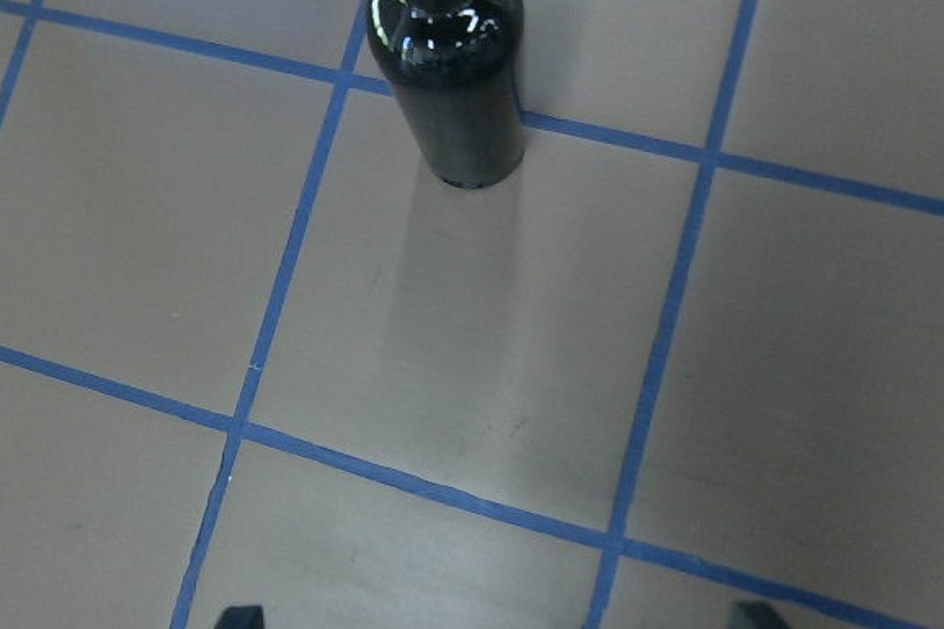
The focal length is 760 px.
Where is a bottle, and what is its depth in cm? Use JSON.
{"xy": [445, 13], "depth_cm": 31.4}
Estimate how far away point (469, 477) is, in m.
0.46
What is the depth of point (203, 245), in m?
0.50
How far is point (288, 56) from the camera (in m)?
0.51
